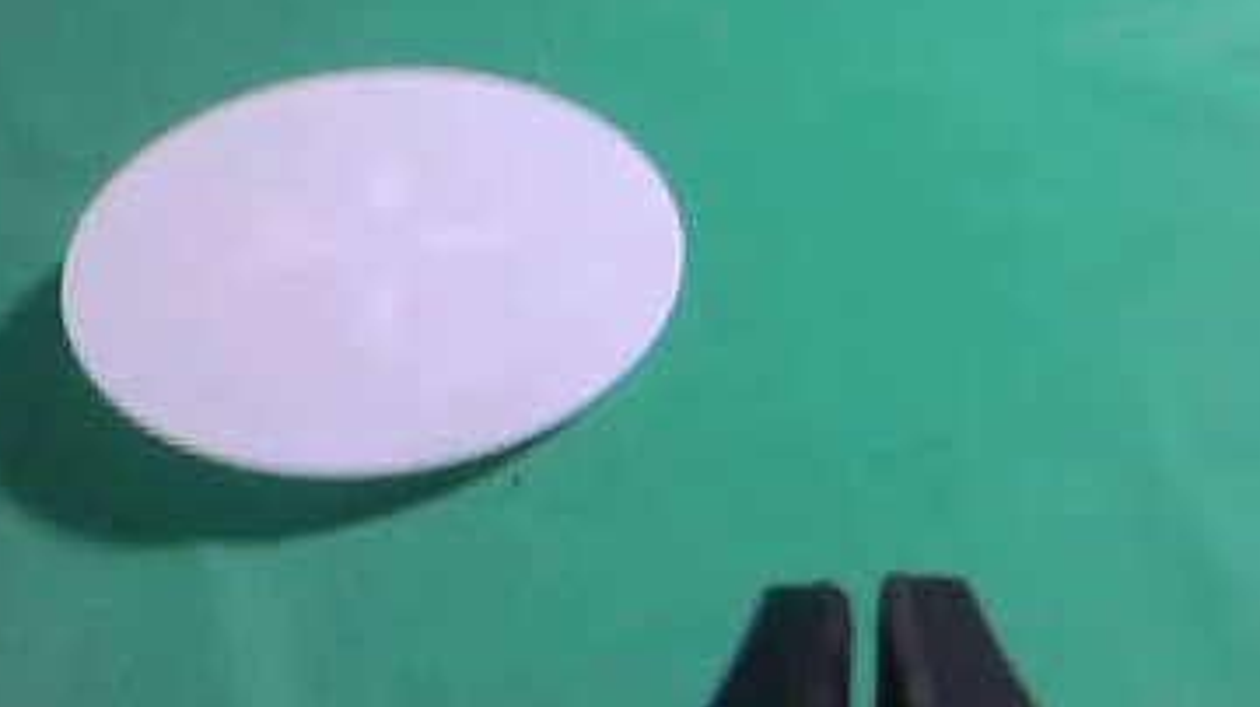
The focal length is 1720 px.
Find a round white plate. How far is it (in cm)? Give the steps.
Position in the image: (376, 267)
Opposite edges: (64, 274), (680, 274)
Span in the image = 680 − 64 = 616 px
Physical span ≈ 11.8 cm
Depth = focal length × physical span ÷ span in the image = 1720 × 11.8 ÷ 616 = 32.9 cm
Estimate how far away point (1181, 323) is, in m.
0.32
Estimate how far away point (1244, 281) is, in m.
0.33
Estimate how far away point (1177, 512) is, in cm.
29.0
